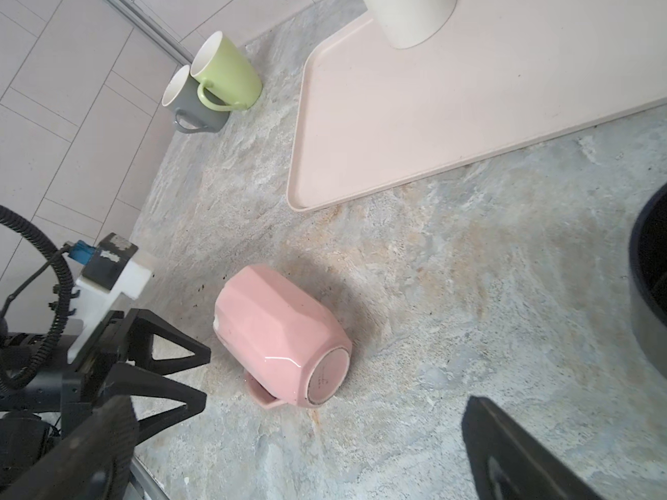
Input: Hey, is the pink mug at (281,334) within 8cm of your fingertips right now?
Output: No.
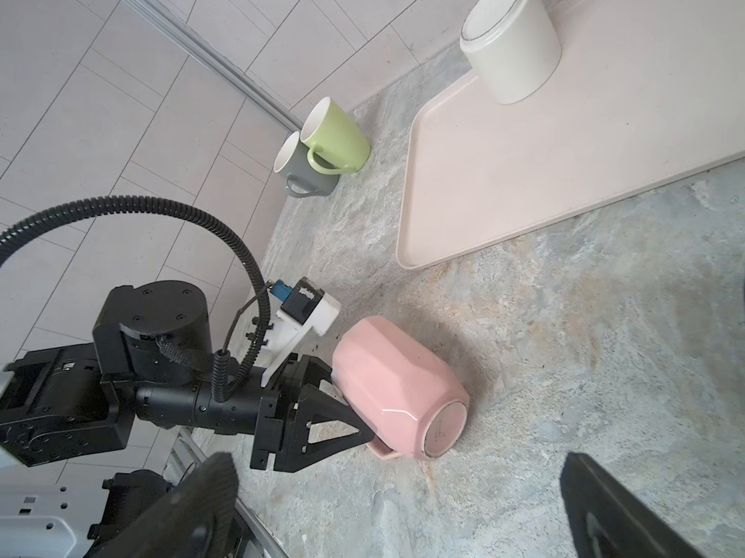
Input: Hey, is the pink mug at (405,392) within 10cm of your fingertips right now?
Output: No.
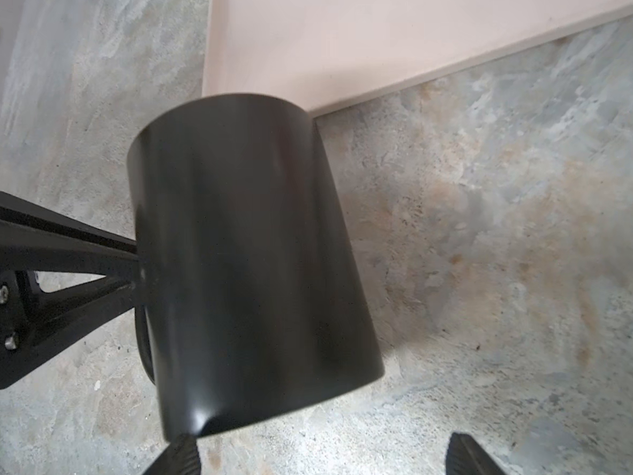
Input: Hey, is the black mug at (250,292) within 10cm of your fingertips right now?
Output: Yes.
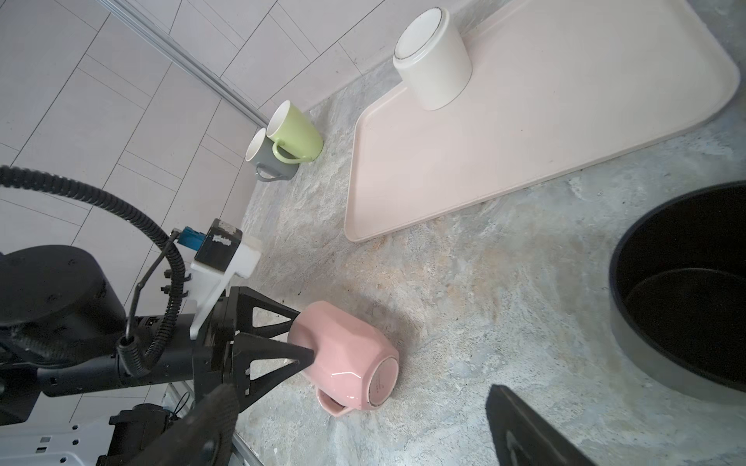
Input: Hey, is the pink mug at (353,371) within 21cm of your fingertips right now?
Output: Yes.
